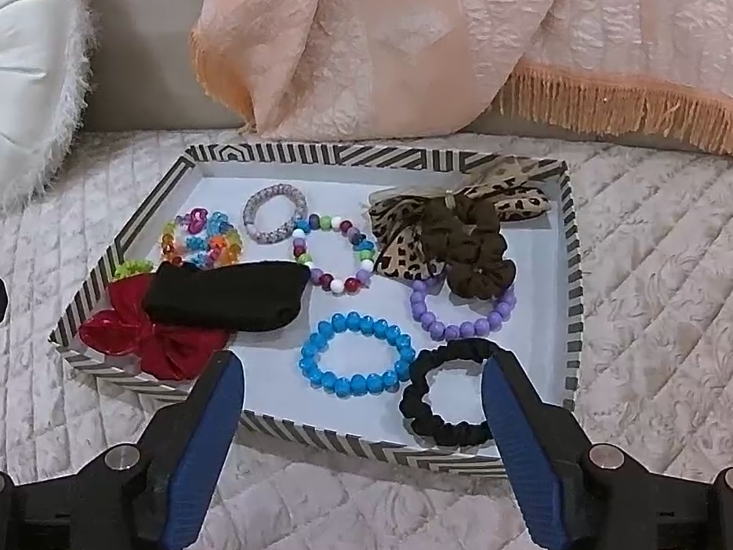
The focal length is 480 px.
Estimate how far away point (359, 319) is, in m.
0.30
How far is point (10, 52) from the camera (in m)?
0.41
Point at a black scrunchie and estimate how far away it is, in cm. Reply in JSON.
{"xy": [475, 348], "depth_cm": 25.8}
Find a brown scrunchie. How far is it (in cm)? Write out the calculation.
Location: (479, 271)
Edge pixels: (433, 259), (502, 235)
Apparent size = √((502 − 433)² + (259 − 235)²) = 73 px
Physical size ≈ 4.8 cm
Depth = focal length × physical size ÷ apparent size = 480 × 4.8 ÷ 73 = 31.6 cm
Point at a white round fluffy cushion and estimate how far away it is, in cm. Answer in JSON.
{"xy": [0, 58], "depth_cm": 40.5}
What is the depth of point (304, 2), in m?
0.39
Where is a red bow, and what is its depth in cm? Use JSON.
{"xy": [170, 352], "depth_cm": 28.5}
